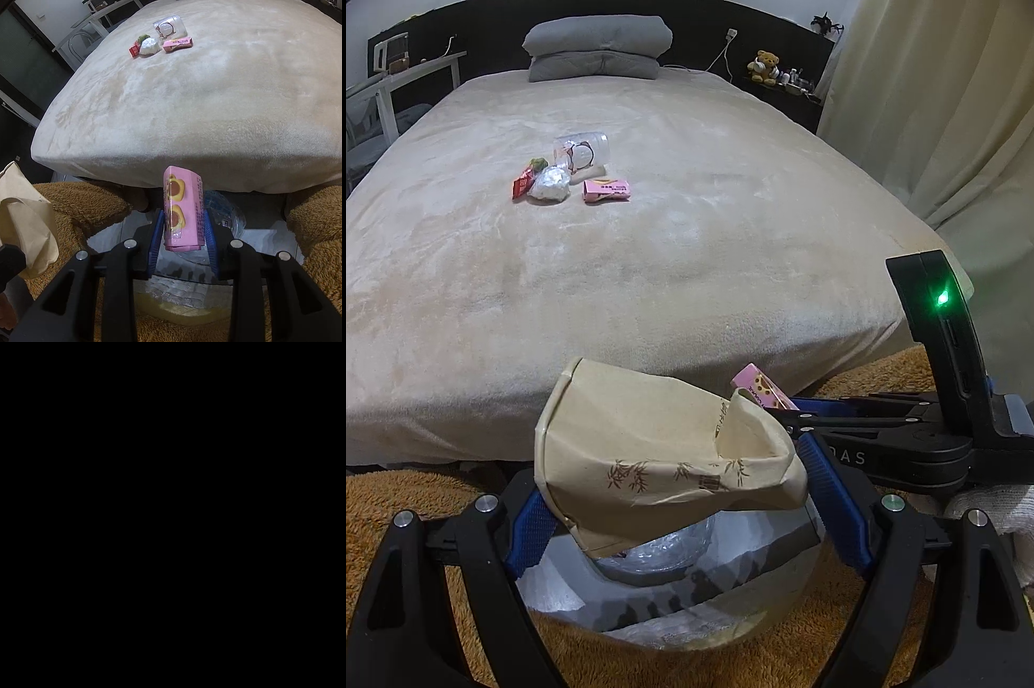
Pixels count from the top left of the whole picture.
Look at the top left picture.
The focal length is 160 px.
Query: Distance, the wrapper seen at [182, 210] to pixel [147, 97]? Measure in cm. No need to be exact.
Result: I'd say 23 cm.
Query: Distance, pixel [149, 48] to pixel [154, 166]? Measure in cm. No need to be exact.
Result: I'd say 28 cm.
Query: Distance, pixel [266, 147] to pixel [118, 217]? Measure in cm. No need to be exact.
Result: I'd say 43 cm.
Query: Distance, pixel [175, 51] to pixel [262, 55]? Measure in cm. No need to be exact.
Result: I'd say 19 cm.
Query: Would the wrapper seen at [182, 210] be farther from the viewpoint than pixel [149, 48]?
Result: No
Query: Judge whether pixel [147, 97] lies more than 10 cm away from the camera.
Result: Yes
